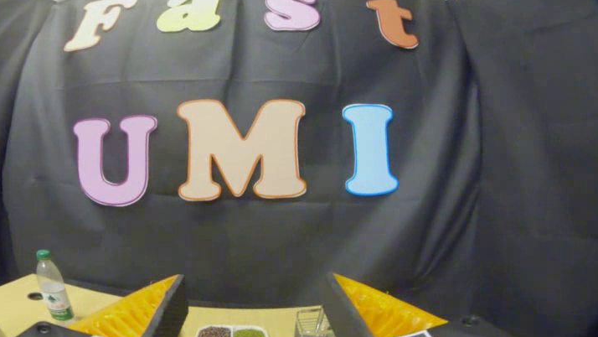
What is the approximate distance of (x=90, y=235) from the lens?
2.109ft

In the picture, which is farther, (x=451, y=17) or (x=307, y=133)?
(x=451, y=17)

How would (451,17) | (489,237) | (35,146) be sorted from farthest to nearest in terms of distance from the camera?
(451,17)
(489,237)
(35,146)

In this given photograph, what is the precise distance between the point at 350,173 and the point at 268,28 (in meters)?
0.59

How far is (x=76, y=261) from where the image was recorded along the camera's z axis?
62.1 cm

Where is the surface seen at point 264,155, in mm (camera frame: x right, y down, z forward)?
(-93, -41, 741)

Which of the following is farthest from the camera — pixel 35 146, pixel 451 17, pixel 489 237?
pixel 451 17

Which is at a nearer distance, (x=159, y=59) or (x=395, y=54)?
(x=159, y=59)

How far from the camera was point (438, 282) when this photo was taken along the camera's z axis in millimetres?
831

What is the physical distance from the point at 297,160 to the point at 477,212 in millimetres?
738

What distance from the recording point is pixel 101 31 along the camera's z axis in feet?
2.22

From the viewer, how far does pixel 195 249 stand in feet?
2.29

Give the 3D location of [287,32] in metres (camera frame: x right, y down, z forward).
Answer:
(-0.021, -0.506, 0.791)

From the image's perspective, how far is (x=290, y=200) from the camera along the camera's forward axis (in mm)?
750

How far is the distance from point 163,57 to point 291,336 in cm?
94.6

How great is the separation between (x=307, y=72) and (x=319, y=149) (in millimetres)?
272

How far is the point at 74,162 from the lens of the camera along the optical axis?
2.116ft

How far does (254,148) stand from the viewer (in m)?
0.74

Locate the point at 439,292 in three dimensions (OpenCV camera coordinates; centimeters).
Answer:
(54.6, 52.2, 83.2)

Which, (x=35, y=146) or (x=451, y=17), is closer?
(x=35, y=146)

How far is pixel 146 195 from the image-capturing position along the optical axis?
2.244 ft

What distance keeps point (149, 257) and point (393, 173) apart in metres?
0.79

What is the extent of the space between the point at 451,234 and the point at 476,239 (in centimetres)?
15.7
